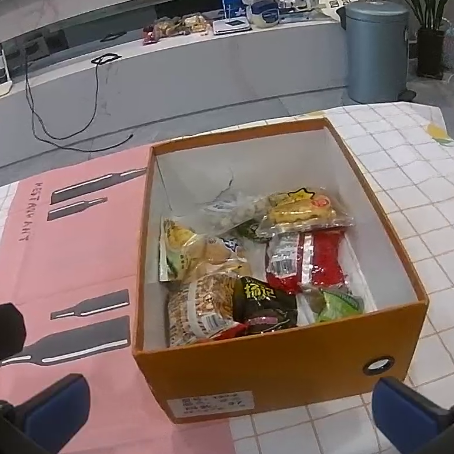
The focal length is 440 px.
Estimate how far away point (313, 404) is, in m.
0.36
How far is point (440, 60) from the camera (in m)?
1.62
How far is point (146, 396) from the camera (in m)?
0.39
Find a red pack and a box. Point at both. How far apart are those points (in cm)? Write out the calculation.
Red pack: at (299, 261), depth ≈ 44.4 cm
Box: at (332, 360), depth ≈ 31.9 cm
Difference across the image ≈ 7.7 cm
Depth difference = 44.4 − 31.9 = 12.5 cm
Straight-line distance = √(difference across the image² + depth difference²) = √(7.7² + 12.5²) = 14.7 cm
